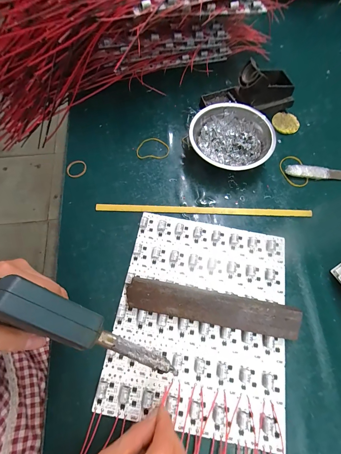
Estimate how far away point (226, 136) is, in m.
0.345
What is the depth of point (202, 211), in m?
0.337
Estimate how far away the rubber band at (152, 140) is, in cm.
38.0
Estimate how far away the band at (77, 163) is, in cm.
36.1
